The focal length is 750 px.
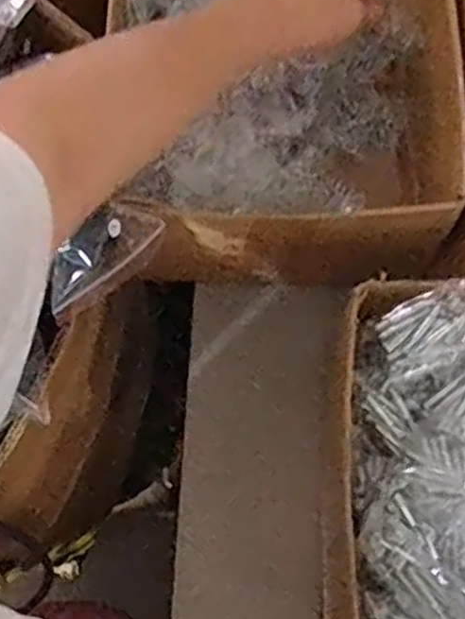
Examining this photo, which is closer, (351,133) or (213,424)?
(213,424)

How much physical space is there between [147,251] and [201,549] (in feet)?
0.70

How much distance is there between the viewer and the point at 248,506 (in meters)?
0.53

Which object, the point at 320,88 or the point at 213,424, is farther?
the point at 320,88

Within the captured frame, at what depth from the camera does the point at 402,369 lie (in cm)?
46.7

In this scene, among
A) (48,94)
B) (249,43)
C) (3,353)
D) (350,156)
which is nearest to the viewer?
(3,353)

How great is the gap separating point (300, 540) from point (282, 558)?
0.70 inches

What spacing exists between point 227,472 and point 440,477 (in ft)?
0.53

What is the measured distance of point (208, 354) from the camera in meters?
0.59

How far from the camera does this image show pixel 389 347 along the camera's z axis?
1.550 feet

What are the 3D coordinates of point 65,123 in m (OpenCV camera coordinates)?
(-0.081, -0.090, 0.370)

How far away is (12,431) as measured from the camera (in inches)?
17.19

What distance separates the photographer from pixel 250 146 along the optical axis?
0.60m

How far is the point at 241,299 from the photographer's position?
1.979 feet

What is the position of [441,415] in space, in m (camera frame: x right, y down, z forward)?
(0.128, 0.066, 0.468)

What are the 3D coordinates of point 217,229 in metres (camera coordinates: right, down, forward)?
(-0.010, -0.053, 0.506)

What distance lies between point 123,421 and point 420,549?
0.47 metres

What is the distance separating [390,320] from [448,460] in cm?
9.2

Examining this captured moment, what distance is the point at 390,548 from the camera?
0.43 m

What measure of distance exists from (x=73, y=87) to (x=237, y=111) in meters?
0.24

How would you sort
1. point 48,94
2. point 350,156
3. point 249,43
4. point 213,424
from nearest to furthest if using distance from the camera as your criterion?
point 48,94 < point 249,43 < point 213,424 < point 350,156

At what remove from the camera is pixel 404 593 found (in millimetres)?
427

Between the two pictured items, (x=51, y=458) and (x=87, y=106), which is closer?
(x=87, y=106)
